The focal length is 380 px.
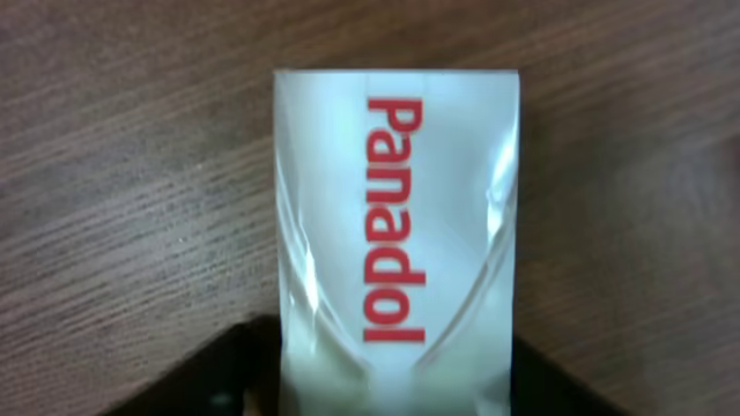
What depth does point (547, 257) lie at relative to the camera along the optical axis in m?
0.10

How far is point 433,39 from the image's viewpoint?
103 mm

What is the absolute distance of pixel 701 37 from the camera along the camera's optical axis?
103 mm

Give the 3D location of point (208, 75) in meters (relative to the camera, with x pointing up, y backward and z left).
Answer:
(0.037, -0.103, 0.044)

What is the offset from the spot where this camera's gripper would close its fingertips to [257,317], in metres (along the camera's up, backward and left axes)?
(0.005, -0.006, 0.030)

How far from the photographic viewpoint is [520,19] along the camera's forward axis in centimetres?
10.3

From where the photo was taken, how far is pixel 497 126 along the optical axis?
0.07 metres

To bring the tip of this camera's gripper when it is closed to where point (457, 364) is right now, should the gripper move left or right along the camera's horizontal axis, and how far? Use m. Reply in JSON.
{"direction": "right", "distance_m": 0.018}

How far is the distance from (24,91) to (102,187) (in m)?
0.03

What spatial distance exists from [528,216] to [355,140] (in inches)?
2.21

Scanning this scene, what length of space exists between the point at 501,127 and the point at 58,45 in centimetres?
11.9

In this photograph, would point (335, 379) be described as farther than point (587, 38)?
No

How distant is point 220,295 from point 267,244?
0.02 m

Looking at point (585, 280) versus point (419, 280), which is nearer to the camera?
point (419, 280)

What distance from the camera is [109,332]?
3.98 inches

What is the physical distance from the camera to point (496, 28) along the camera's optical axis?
4.05 inches

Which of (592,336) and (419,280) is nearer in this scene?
(419,280)

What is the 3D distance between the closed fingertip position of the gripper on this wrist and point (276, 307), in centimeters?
2.6

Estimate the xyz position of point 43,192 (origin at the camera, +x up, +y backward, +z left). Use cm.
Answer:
(0.5, -10.2, 9.0)

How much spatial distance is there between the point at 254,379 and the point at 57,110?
9.2 cm

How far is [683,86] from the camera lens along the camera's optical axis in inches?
4.05

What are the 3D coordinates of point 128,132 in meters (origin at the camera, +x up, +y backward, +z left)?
(0.021, -0.102, 0.066)

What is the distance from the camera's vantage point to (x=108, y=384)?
10.1 centimetres

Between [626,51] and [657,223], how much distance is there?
48mm
